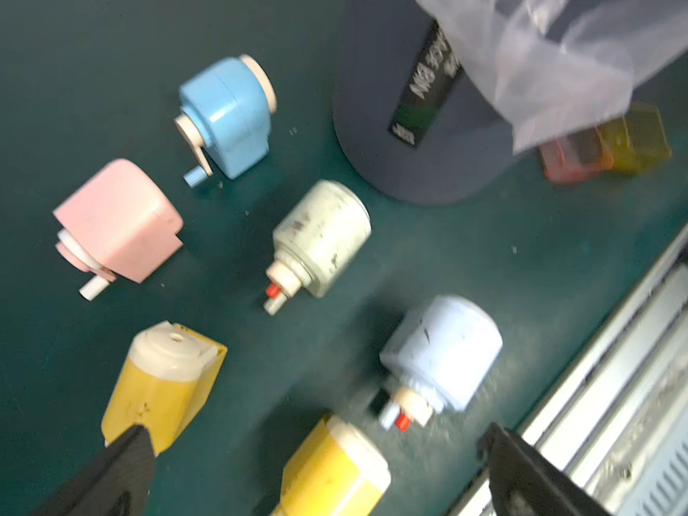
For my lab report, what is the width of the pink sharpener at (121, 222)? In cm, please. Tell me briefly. About 7.7 centimetres, judging by the image.
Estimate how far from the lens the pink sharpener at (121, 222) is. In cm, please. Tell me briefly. Its depth is about 24.4 centimetres.
